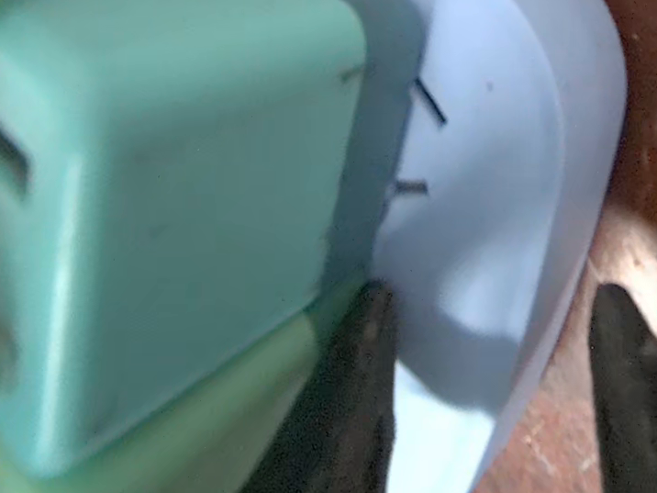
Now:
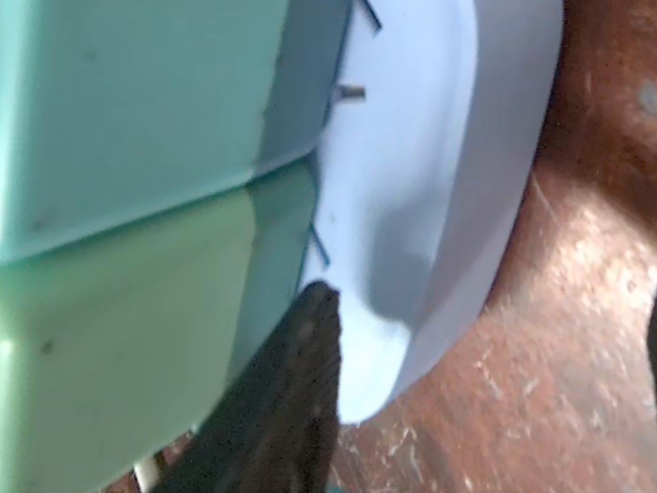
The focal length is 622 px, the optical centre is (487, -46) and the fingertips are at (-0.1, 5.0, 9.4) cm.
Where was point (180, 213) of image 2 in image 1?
[238, 361]
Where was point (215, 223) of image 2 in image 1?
[275, 361]
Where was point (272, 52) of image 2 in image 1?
[337, 172]
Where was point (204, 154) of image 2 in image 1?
[264, 296]
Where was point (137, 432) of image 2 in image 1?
out of view
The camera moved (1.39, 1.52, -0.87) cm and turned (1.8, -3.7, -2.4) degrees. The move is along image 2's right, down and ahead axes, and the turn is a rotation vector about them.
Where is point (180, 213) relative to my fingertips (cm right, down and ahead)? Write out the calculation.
Match in image 1: (238, 361)
Lens distortion: small
Without the rotation = (238, 361) rotated by (-1.8, 3.7, 2.4) degrees = (262, 369)
Shift in y = 369 - 213 = 156 px
Pixels from centre = 369 - (-46) = 415 px
Depth = (focal length * move down - pixels from centre * move ahead) / shift = (622 * 1.52 - 415 * (-0.87)) / 156 = (945.44 - (-361.05)) / 156 = 1306.49 / 156 = 8.4 cm
Right of the camera: about -4.1 cm
Down from the camera: about 3.3 cm
From the fingertips = (right, down, depth) - fingertips = (-4.1, 3.3, 8.4) - (-0.1, 5.0, 9.4) = (-4.0, -1.7, -1.0) cm
Between the fingers? no
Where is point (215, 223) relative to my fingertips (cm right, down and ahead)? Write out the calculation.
Match in image 1: (275, 361)
Lens distortion: small
Without the rotation = (275, 361) rotated by (-1.8, 3.7, 2.4) degrees = (298, 372)
Shift in y = 372 - 223 = 149 px
Pixels from centre = 372 - (-46) = 418 px
Depth = (focal length * move down - pixels from centre * move ahead) / shift = (622 * 1.52 - 418 * (-0.87)) / 149 = (945.44 - (-363.66)) / 149 = 1309.1 / 149 = 8.8 cm
Right of the camera: about -3.8 cm
Down from the camera: about 3.6 cm
From the fingertips = (right, down, depth) - fingertips = (-3.8, 3.6, 8.8) - (-0.1, 5.0, 9.4) = (-3.7, -1.4, -0.6) cm
Between the fingers? maybe
